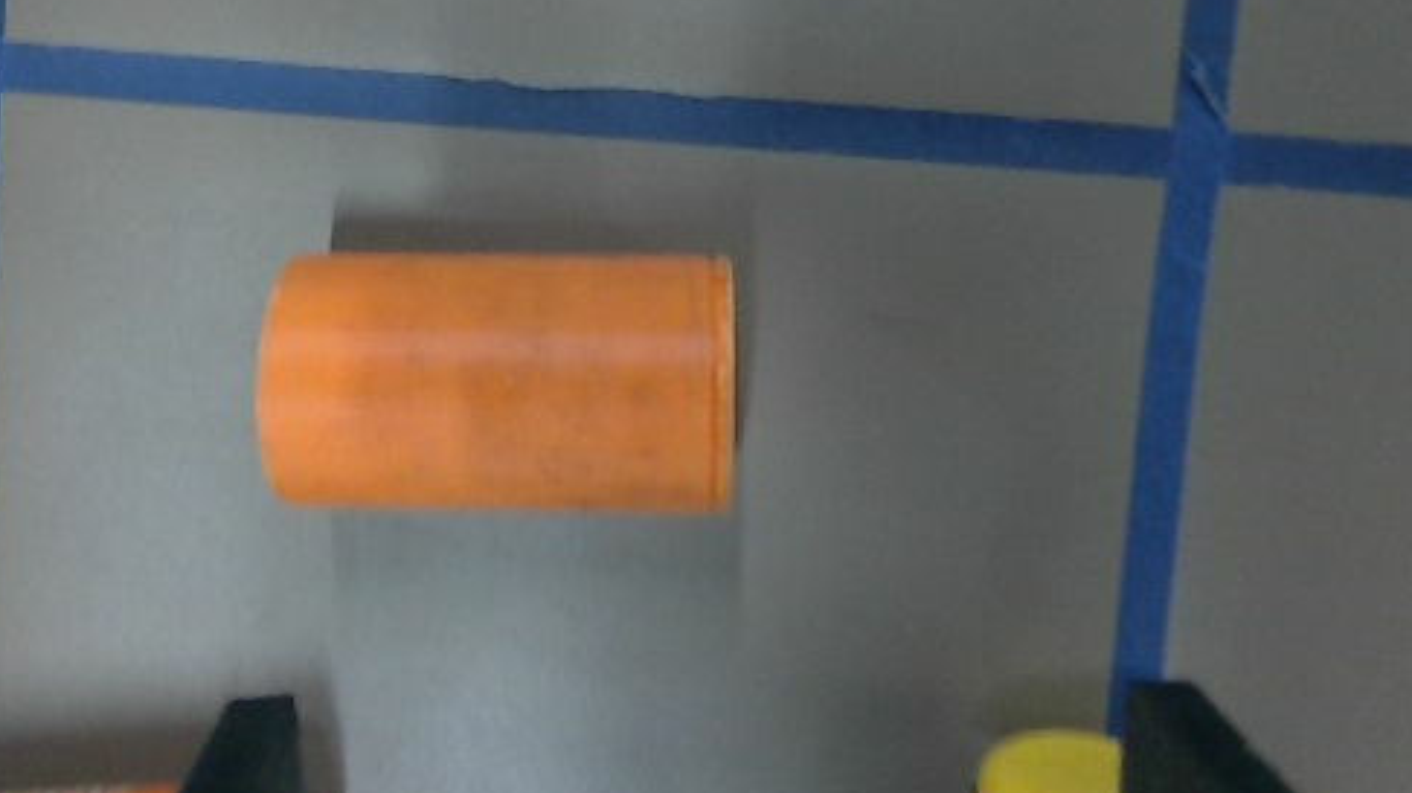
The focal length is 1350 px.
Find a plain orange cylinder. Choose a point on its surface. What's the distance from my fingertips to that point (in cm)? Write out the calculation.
Where the fingertips would meet: at (699, 720), depth ≈ 16.0 cm
Plain orange cylinder: at (422, 379), depth ≈ 23.1 cm
Forward = object depth − fingertip depth = 23.1 − 16.0 = 7.1 cm
Right of the fingertips ≈ -4.2 cm
Down from the fingertips ≈ -3.3 cm
Straight-line distance = √(forward² + right² + down²) = √(7.1² + (-4.2)² + (-3.3)²) = 8.9 cm
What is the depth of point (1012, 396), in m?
0.265
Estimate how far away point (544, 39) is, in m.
0.266
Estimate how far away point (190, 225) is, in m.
0.273
